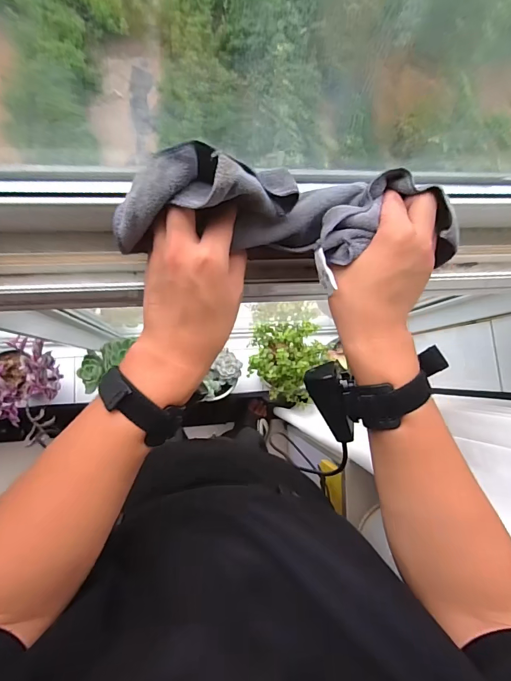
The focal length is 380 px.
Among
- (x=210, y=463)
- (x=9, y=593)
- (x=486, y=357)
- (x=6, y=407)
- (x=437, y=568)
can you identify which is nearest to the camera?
(x=9, y=593)

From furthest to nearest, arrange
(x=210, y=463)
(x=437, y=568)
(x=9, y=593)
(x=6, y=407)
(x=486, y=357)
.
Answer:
(x=6, y=407) > (x=486, y=357) > (x=210, y=463) > (x=437, y=568) > (x=9, y=593)

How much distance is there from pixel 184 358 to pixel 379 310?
153mm

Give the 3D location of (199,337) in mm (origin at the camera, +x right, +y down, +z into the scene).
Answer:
(-43, -2, 291)

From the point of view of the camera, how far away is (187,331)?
0.28 m

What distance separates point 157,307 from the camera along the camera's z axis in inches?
11.55

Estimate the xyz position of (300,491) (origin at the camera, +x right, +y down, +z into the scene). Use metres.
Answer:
(0.053, 0.176, 0.442)

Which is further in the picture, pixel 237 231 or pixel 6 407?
pixel 6 407

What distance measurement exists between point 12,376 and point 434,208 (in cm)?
118.3

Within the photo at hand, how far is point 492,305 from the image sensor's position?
77.7cm

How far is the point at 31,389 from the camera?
1.10 metres

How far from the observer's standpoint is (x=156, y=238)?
29.2 cm

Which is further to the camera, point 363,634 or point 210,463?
point 210,463

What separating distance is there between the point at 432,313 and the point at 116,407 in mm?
819

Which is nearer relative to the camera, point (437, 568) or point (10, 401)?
point (437, 568)

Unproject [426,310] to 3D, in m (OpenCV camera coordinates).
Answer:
(0.404, -0.070, 0.898)

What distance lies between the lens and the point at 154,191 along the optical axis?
265 millimetres

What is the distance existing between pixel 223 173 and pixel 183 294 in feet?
0.29

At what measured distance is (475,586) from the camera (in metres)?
0.27

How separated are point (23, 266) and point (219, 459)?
32.2 centimetres

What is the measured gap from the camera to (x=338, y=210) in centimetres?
30.2

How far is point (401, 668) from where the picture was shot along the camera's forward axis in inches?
8.86

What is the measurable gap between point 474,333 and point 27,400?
117.3 centimetres
